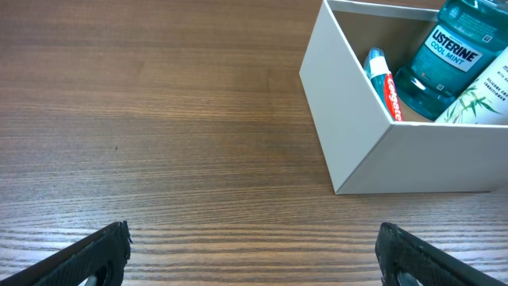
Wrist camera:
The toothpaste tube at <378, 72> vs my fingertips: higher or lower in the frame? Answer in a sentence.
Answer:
The toothpaste tube at <378, 72> is higher in the frame.
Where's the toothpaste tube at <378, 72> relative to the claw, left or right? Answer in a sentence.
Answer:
The toothpaste tube at <378, 72> lies to the gripper's right.
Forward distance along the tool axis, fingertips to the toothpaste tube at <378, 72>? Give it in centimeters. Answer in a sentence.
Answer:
To be level with the toothpaste tube at <378, 72>, the gripper must still advance 21 cm.
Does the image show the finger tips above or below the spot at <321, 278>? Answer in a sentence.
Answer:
The finger tips appear above the spot at <321, 278> in the image.
